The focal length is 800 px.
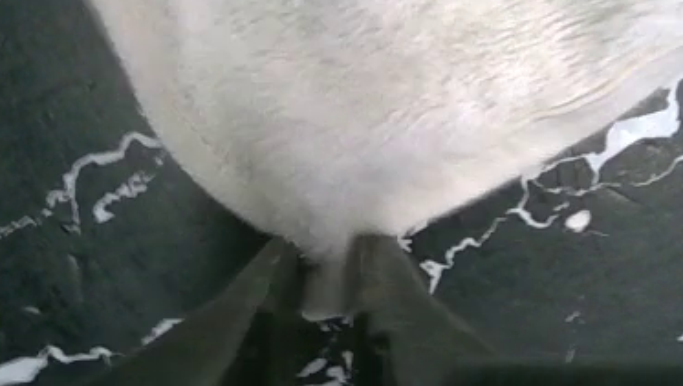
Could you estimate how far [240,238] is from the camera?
153 millimetres

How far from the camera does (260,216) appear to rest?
150mm

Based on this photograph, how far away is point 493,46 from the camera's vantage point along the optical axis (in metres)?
0.13

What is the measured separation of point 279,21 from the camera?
13.5 centimetres

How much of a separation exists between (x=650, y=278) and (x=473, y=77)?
0.06m

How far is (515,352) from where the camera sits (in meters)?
0.16

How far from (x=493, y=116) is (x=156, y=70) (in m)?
0.06

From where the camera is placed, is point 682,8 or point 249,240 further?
point 249,240

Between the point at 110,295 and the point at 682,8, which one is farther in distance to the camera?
the point at 110,295

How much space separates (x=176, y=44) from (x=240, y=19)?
0.041 feet

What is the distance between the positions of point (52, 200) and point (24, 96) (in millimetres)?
20

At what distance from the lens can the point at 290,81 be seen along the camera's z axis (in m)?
0.14

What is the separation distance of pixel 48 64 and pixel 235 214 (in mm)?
43

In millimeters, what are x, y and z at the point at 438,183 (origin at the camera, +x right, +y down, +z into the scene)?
(18, -2, 145)

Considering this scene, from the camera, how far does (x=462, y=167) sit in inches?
5.66

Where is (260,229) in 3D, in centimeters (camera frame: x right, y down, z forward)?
(-1.5, 0.7, 15.1)

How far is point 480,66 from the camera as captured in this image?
5.33 inches

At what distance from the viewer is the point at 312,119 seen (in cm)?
14.1

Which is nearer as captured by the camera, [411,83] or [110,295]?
[411,83]

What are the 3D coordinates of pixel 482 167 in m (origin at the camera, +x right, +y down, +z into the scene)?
(0.026, -0.005, 0.144)

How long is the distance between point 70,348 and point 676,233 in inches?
4.79
